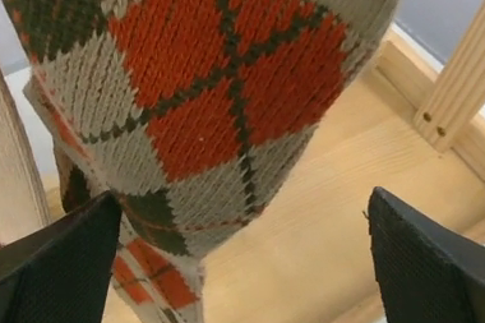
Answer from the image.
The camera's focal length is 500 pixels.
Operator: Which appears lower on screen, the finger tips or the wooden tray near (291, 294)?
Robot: The wooden tray near (291, 294)
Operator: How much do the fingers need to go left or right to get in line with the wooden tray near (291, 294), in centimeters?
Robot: 4.1 centimeters to the right
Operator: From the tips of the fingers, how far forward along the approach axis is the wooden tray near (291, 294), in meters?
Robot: Around 0.089 meters
